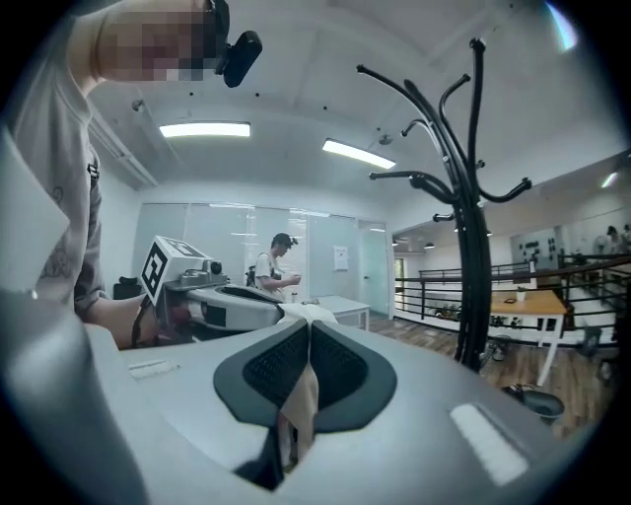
What's the depth of the surface at column 241, row 190 in this frame?
Options: 4.34 m | 1.31 m | 2.38 m
2.38 m
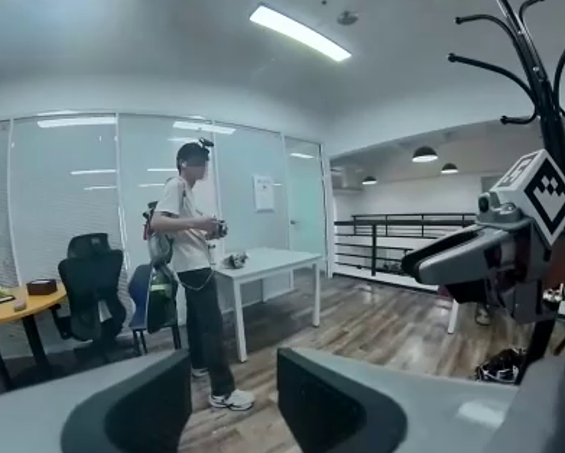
What's the depth of the surface at column 165, row 180 in this frame?
Options: 2.00 m | 0.95 m
2.00 m
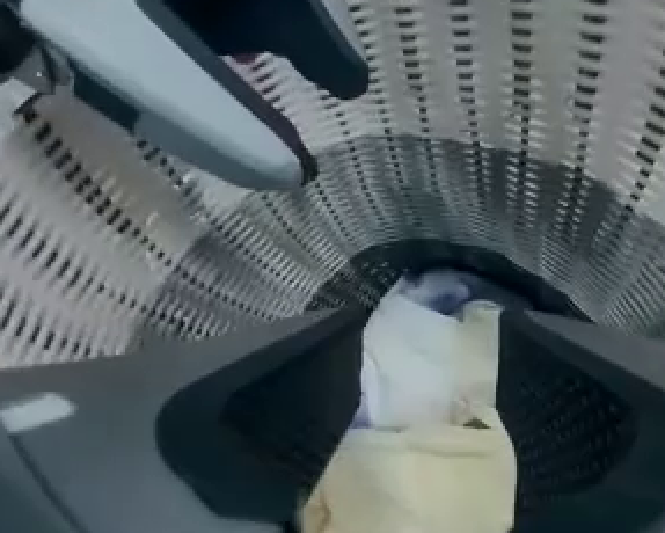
What's the depth of the surface at column 223, row 198 in this frame?
Options: 0.03 m | 0.06 m | 0.28 m | 0.13 m
0.28 m
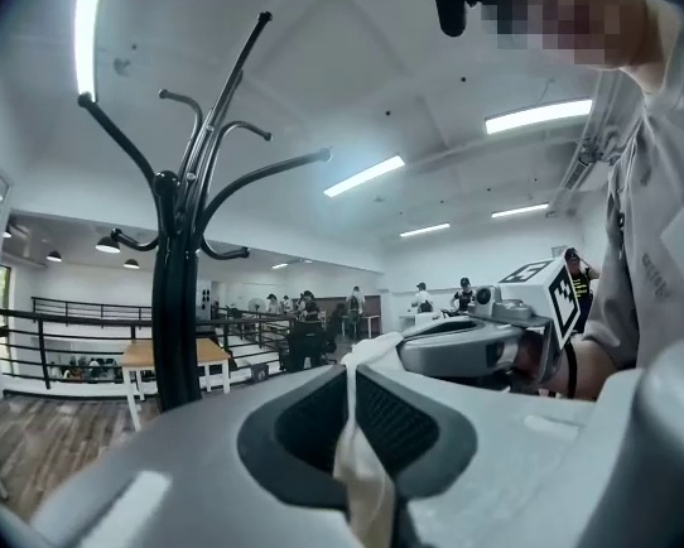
What's the depth of the surface at column 224, row 179 in this frame?
Options: 2.56 m | 5.25 m
2.56 m
